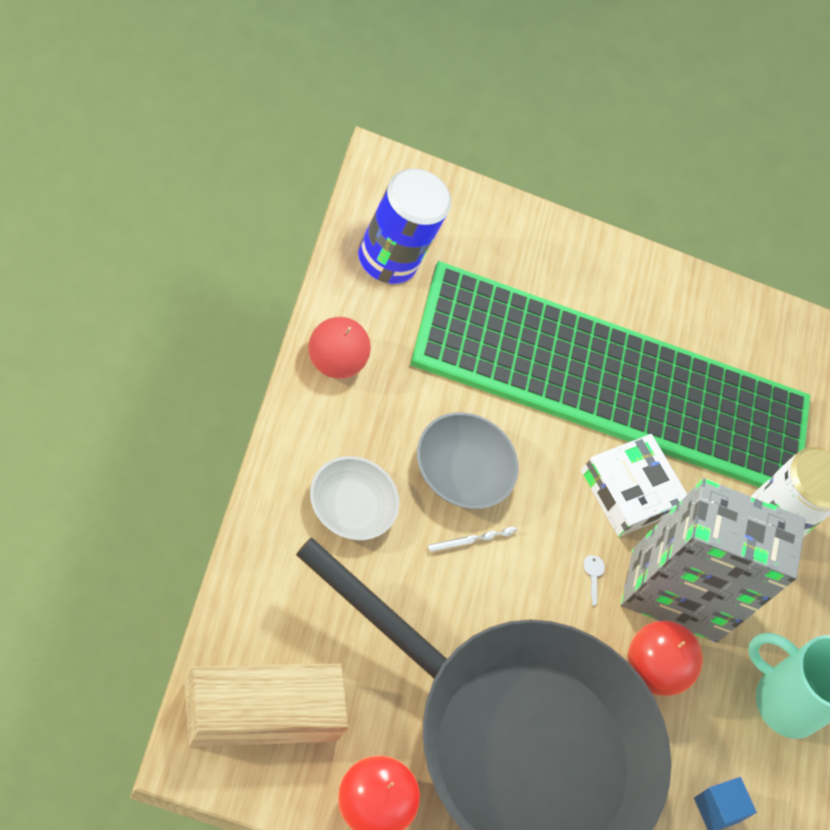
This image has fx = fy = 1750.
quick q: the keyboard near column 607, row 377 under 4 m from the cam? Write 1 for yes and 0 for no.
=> 1
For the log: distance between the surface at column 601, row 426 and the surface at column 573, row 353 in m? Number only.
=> 0.08
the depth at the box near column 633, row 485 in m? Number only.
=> 1.76
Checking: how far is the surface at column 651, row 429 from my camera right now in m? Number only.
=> 1.81
